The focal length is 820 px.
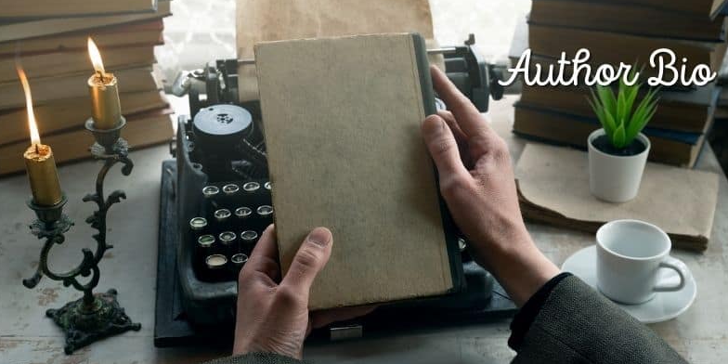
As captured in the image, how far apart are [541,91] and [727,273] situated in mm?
395

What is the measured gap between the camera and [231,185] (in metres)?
1.02

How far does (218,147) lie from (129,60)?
27 cm

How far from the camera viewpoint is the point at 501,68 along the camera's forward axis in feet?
3.88

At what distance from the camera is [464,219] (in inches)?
32.4

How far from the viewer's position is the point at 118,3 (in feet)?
3.74

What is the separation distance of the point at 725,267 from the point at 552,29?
424 millimetres

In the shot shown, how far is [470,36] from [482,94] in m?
0.09

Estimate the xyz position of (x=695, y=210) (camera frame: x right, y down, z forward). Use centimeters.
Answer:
(46, 4, 113)

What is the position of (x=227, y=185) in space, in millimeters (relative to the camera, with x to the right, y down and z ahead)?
(-170, 4, 1021)

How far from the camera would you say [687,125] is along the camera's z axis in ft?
4.01

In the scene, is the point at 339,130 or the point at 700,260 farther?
the point at 700,260

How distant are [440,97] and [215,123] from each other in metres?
0.30

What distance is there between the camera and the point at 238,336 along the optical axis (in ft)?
2.53

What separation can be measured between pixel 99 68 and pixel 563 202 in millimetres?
651

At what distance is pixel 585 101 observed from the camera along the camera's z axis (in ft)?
4.14

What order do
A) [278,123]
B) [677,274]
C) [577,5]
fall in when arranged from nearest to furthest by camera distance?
[278,123] < [677,274] < [577,5]

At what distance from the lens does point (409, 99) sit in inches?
33.1

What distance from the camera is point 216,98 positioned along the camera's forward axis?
3.61 feet

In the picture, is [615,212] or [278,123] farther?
[615,212]

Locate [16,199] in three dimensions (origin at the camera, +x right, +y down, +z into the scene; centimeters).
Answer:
(-50, 2, 119)

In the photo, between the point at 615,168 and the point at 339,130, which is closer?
the point at 339,130

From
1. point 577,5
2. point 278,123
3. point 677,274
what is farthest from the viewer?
point 577,5
